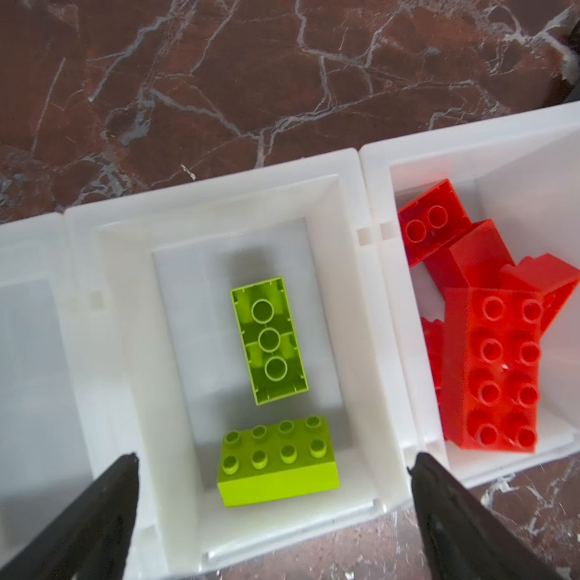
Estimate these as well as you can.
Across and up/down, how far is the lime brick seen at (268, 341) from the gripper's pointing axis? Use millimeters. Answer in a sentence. Move 2 millimeters left and 22 millimeters down.
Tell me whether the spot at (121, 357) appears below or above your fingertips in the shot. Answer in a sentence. In the shot, the spot at (121, 357) is above the fingertips.
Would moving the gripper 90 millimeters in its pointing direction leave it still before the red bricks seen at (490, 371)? No
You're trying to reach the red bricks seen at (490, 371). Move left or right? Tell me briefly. Right, as far as I can tell.
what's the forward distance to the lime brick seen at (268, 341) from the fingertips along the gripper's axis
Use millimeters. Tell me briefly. 94 millimeters along the approach axis.
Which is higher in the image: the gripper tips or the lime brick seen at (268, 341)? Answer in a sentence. In the image, the lime brick seen at (268, 341) appears higher than the gripper tips.
